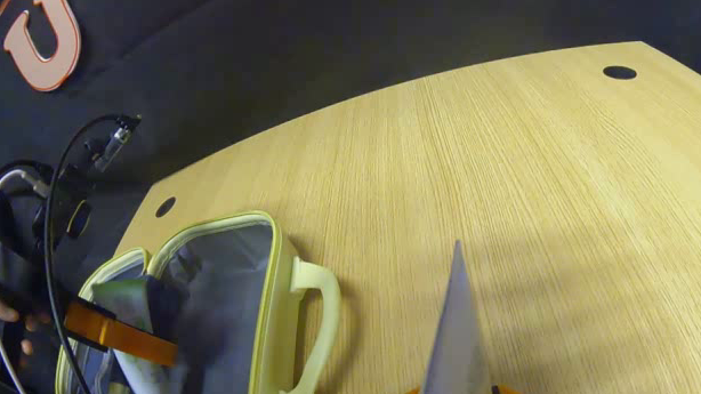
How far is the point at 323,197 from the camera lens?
0.477 m

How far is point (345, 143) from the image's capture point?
1.810 ft

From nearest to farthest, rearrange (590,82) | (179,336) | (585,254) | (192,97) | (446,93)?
(585,254)
(179,336)
(590,82)
(446,93)
(192,97)

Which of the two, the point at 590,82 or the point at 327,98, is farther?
the point at 327,98

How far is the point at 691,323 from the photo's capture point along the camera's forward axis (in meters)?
0.171

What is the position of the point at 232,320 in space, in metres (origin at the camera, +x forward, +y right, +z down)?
(0.357, -0.133, 0.140)

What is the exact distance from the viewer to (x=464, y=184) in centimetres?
39.2

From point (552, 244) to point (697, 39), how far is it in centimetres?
65.6

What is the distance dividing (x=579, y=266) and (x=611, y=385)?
12.1cm

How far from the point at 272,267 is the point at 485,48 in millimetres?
509

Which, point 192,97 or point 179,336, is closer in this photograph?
point 179,336

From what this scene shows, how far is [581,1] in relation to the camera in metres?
0.436

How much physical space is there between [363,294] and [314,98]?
43.2cm

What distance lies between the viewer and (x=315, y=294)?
35.1 centimetres

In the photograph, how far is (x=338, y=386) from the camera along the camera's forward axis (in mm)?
276

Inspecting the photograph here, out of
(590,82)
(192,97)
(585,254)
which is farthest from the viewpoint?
(192,97)

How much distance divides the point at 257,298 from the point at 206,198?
1.097ft

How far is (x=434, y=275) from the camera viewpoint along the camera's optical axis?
320 mm

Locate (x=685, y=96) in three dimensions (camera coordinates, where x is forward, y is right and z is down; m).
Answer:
(0.347, 0.464, -0.194)

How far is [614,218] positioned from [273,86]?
0.562 metres

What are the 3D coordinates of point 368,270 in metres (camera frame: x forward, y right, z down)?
(0.359, 0.016, 0.082)

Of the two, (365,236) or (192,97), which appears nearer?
(365,236)

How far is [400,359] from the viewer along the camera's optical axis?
273 millimetres
